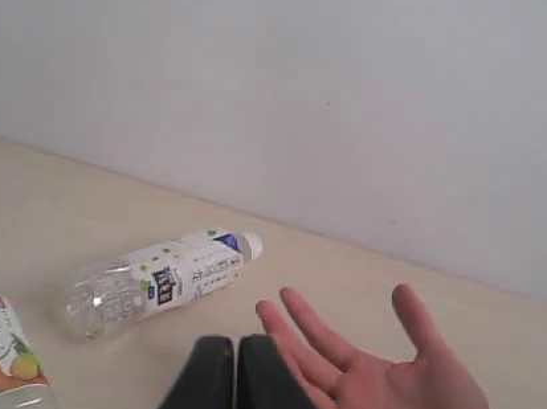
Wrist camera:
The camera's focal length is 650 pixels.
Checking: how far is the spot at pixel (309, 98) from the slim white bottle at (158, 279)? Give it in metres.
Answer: 0.264 m
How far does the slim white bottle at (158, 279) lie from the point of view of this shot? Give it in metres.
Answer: 0.578 m
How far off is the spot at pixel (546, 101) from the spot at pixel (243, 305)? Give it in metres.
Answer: 0.342 m
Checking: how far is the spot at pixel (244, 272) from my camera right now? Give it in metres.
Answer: 0.697 m
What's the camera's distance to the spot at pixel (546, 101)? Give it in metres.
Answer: 0.620 m
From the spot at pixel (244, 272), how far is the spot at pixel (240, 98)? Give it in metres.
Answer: 0.198 m
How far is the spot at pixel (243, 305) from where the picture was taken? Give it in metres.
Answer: 0.647 m
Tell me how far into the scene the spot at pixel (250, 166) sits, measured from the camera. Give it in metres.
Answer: 0.777 m
